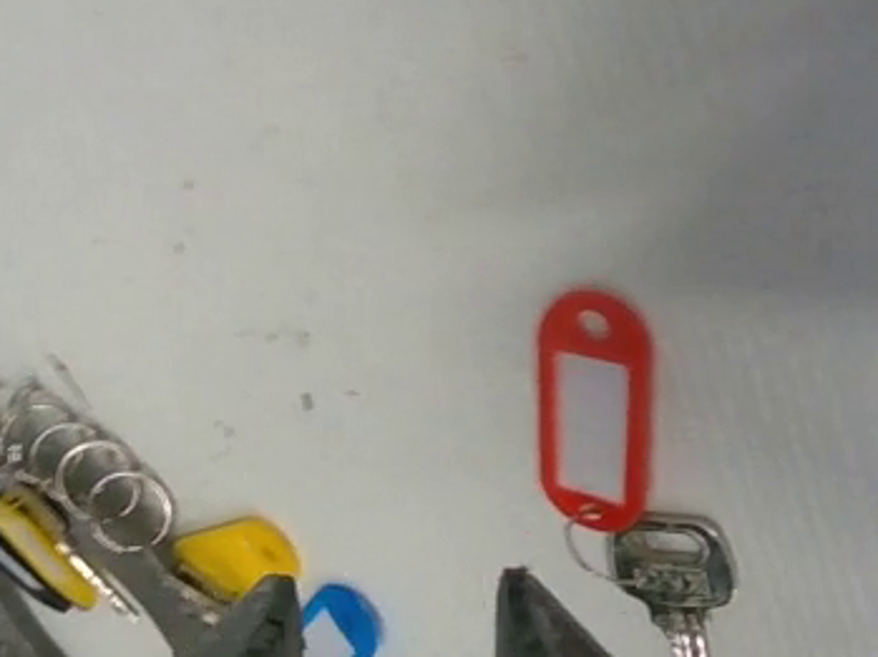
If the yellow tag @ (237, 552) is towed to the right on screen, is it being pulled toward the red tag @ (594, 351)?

yes

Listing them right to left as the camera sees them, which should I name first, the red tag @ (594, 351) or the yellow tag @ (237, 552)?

the red tag

